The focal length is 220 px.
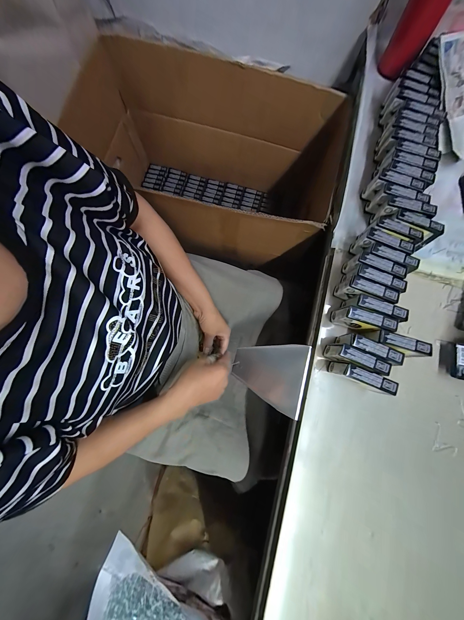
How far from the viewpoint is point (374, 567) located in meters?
0.300

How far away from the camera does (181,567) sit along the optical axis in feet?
1.395

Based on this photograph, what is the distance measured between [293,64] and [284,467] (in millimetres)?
865

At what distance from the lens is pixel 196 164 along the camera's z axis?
771 mm

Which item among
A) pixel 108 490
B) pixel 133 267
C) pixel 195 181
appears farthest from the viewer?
pixel 108 490

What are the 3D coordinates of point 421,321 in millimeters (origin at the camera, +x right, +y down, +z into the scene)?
(319, 19, 364)

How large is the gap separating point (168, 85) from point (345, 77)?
447 mm

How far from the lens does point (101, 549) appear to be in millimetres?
949

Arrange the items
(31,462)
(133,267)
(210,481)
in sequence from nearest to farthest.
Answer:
1. (31,462)
2. (133,267)
3. (210,481)

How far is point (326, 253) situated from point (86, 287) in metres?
0.382

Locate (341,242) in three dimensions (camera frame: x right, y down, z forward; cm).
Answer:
(19.9, -12.3, 39.1)

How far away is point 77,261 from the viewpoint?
21.6cm

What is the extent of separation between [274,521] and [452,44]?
32.16 inches

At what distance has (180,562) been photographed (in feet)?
1.403

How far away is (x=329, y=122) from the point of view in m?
0.556

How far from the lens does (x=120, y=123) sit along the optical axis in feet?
2.128

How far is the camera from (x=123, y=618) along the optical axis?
39.7 cm

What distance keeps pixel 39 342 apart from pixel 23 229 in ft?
0.317

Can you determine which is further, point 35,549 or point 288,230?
point 35,549

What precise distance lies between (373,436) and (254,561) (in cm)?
37.6

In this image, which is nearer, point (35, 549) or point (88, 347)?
point (88, 347)

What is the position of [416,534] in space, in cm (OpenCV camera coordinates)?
(26.5, 32.2, 31.1)

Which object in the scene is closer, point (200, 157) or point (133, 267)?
point (133, 267)
